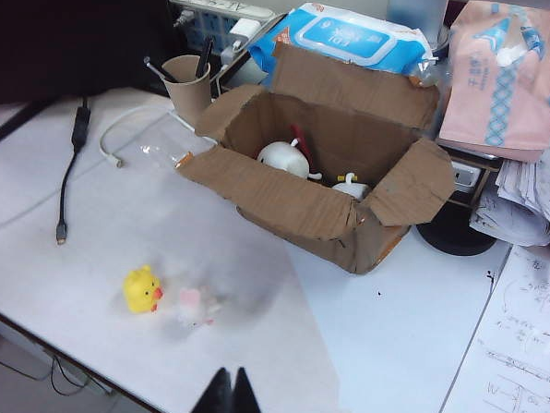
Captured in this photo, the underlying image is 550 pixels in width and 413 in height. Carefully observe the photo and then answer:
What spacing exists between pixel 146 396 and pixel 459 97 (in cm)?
43.4

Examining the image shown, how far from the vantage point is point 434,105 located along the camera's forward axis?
429 mm

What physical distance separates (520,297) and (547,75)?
0.783 feet

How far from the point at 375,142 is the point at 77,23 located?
44.7cm

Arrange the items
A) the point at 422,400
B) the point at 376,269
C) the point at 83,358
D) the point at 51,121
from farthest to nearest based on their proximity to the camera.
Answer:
the point at 51,121 → the point at 376,269 → the point at 83,358 → the point at 422,400

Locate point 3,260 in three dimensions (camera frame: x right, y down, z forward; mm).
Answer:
(-347, 68, 537)

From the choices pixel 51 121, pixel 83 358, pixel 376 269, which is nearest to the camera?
pixel 83 358

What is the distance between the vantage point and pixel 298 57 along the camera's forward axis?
1.635 ft

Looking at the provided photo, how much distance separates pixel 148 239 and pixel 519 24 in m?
0.51

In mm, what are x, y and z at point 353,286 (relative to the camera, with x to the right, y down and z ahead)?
(92, 93, 487)

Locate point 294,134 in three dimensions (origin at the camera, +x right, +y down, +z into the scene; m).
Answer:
(0.025, -0.092, 0.534)

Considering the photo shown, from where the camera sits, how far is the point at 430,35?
0.54 m

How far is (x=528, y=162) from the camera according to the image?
0.44 meters

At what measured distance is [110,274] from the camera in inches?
20.26

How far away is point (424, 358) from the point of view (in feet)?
1.41

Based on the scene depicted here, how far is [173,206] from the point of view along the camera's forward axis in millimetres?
582

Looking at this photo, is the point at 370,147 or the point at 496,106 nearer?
the point at 496,106

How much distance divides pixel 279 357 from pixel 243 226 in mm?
179

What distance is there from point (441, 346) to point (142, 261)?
0.36m

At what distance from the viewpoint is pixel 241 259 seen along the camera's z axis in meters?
0.52

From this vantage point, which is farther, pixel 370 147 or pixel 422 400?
pixel 370 147

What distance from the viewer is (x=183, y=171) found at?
43.8 cm
